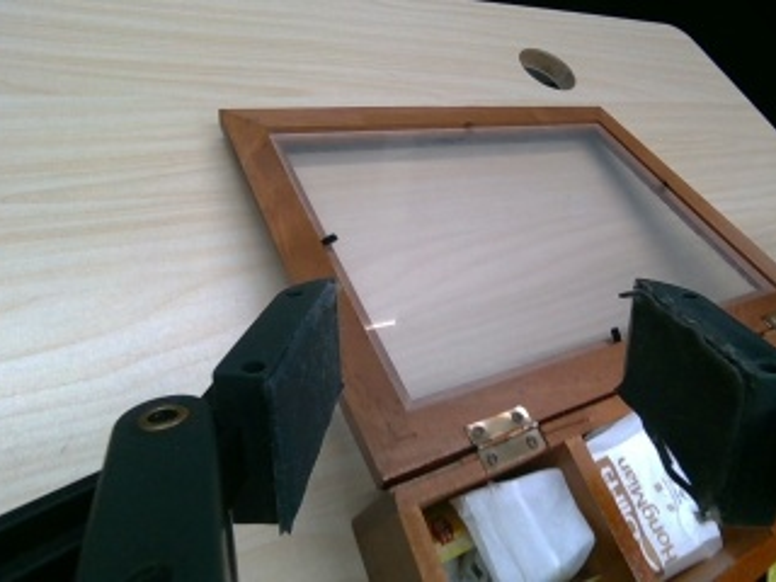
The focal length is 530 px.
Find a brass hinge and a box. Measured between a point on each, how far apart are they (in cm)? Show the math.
Brass hinge: pixel (508, 440), depth ≈ 16.8 cm
Box: pixel (486, 217), depth ≈ 29.4 cm
Gap in the image plane ≈ 8.9 cm
Depth gap = 29.4 - 16.8 = 12.6 cm
Distance = √(gap in the image plane² + depth gap²) = √(8.9² + 12.6²) = 15.4 cm
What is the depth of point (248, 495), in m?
0.072
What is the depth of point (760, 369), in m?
0.070
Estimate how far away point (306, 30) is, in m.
0.329
